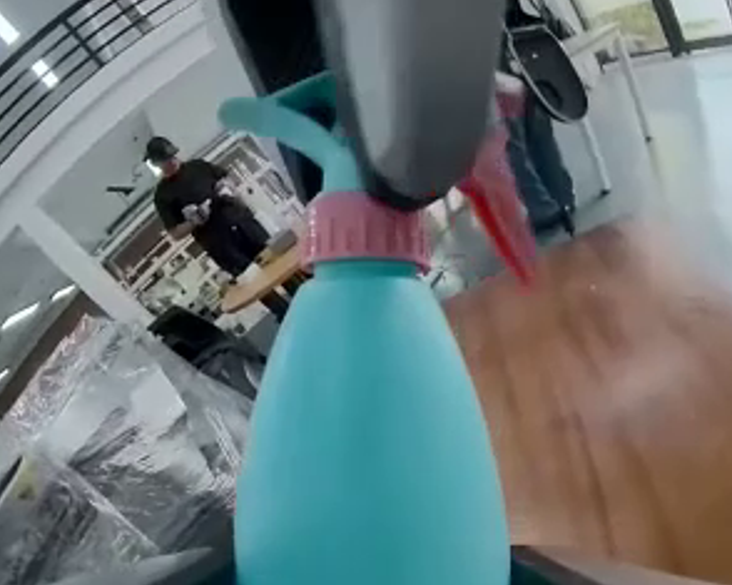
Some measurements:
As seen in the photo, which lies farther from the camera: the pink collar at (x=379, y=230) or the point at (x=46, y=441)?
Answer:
The point at (x=46, y=441).
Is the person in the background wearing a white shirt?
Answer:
No, a black one
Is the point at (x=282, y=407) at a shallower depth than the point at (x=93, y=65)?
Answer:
Yes.
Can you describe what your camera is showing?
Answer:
A teal spray bottle fills the middle of the view in front of a brown wood-grain surface, with clear plastic wrapping on the left and a person in dark clothes and a cap standing in the bright room behind.
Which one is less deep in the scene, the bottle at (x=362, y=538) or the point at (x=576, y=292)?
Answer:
The bottle at (x=362, y=538).
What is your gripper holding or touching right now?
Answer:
A teal spray bottle
